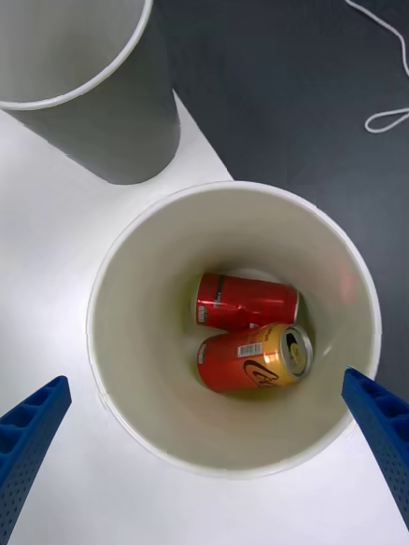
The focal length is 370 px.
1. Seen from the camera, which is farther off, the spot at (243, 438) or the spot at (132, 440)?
The spot at (132, 440).
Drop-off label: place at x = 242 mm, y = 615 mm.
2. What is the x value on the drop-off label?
242 mm
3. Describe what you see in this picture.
I'm looking down into a round, pale bin holding two red drink cans, with another similar bin beside it and blue gripper fingers at both sides.
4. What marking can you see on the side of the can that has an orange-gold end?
It has dark, curling script lettering and a white barcode label on its side.
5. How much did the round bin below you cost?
I can't tell what the bin cost from a photo.
